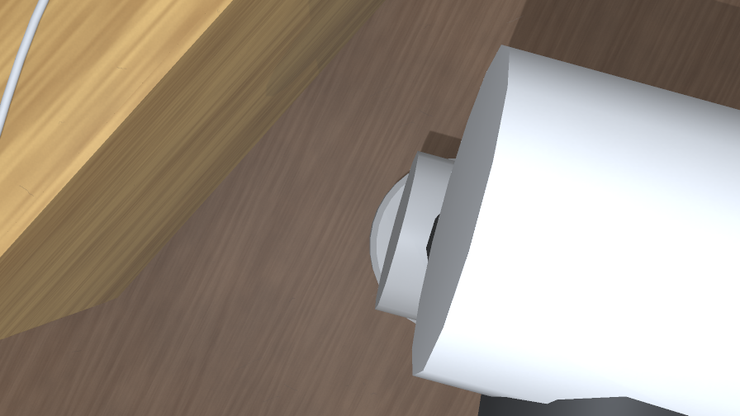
Point 225,342 sits 25 in from the camera.
The distance separating point 228,172 and point 120,256 is roughly 5 in.
Measured from the camera, point 120,256 is 21 in away.
In this image, the depth of point 69,47 is roughly 13 in.
The camera is separated from point 437,148 by 25 in.
Point 614,364 is at a depth of 8 in.
The camera is separated from point 543,279 by 8 in.
